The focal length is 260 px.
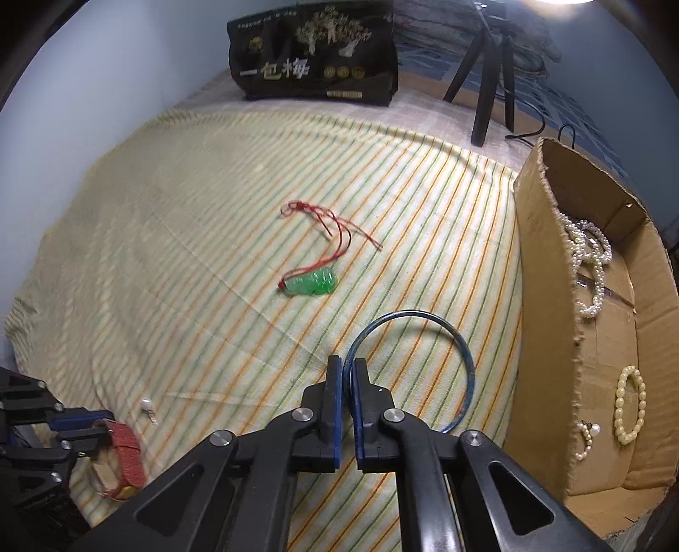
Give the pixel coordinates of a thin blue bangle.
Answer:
(467, 360)

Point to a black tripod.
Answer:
(488,72)

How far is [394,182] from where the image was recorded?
0.19 metres

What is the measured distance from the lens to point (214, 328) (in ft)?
0.47

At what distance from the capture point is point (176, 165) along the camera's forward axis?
0.22 meters

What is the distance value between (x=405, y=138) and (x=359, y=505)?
289 mm

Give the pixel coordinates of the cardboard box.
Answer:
(548, 297)

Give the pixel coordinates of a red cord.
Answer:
(347, 238)

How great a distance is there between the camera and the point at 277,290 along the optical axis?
0.15 metres

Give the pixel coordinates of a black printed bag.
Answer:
[314, 55]

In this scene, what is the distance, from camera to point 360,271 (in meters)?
0.15

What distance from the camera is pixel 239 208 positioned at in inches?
7.30

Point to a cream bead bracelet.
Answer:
(632, 406)

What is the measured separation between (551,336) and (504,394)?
0.152 ft

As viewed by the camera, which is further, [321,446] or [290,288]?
[290,288]

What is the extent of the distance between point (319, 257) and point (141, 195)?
0.742ft

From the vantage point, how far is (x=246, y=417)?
0.397ft

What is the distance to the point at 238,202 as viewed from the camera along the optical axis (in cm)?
18.8

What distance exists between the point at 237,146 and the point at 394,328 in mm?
239

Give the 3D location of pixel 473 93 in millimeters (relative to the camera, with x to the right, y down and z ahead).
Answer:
(232, -354, 310)

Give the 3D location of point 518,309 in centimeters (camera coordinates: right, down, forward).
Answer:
(11.2, 0.9, 13.9)

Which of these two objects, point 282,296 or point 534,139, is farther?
point 534,139

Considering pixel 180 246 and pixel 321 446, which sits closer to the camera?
pixel 321 446
